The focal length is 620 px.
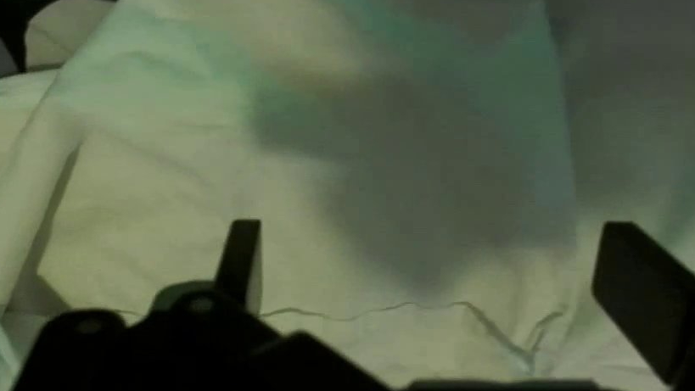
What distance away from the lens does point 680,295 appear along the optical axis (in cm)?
13.1

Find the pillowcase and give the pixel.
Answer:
[322, 148]

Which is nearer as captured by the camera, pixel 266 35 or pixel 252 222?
pixel 252 222

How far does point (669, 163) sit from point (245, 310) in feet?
0.600

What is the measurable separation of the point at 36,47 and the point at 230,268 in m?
0.215

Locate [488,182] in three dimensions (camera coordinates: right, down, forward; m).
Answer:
(0.049, -0.005, 0.223)

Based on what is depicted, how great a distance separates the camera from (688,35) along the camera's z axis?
0.719ft

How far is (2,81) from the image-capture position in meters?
0.271

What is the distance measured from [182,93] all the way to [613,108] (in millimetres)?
157

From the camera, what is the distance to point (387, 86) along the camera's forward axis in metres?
0.212

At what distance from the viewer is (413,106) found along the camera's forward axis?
0.215 metres

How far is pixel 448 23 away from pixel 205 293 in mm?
128

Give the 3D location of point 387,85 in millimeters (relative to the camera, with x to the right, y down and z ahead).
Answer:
(13, -38, 212)

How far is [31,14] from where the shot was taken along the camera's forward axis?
10.93 inches

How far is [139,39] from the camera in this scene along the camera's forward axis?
0.215 metres

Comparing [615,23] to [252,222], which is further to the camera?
[615,23]

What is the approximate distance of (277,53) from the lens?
212 millimetres
